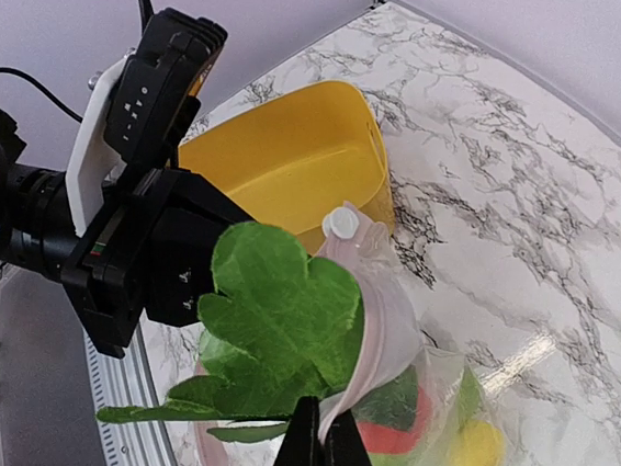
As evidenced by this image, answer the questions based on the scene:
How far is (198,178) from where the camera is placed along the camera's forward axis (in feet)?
0.568

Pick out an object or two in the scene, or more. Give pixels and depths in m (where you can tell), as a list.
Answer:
- carrot leaf (275,321): 0.104 m
- zipper strip (372,324)

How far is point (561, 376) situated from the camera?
0.980 ft

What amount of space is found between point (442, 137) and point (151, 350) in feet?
1.668

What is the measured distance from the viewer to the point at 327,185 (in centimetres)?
51.1

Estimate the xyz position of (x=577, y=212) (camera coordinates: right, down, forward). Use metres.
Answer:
(0.310, -0.021, 0.363)

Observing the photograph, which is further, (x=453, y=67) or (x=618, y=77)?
(x=453, y=67)

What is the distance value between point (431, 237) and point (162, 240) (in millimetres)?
345

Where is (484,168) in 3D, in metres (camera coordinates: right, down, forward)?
(0.219, -0.080, 0.438)

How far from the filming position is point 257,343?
10.4 centimetres

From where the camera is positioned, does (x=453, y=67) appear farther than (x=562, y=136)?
Yes

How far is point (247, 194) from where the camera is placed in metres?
0.560

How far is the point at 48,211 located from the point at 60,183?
0.054ft

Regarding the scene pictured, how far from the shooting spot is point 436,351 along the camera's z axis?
33.7 cm

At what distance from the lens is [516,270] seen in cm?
36.7

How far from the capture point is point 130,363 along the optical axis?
0.504 metres

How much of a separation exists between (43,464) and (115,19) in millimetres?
833

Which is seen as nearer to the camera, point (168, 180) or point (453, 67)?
point (168, 180)
